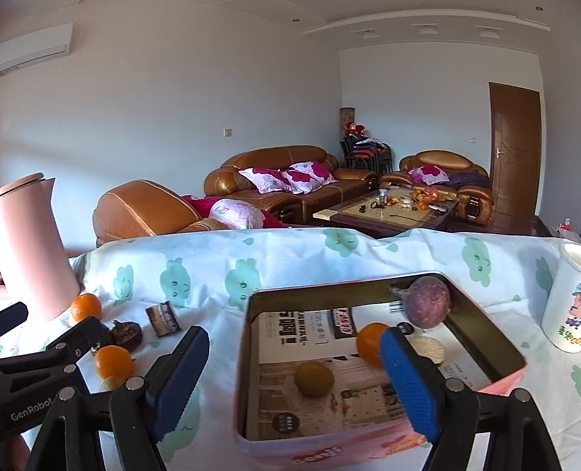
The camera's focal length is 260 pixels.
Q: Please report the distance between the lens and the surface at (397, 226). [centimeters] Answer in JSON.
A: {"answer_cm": 145}
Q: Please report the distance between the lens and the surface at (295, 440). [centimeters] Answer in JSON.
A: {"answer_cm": 10}
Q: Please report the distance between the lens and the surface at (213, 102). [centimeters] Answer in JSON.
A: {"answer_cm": 250}
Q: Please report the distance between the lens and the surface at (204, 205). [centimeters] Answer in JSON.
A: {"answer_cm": 143}
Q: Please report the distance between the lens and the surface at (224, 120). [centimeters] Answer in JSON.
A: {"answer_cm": 266}
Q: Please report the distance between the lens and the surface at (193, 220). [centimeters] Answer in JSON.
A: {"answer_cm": 117}
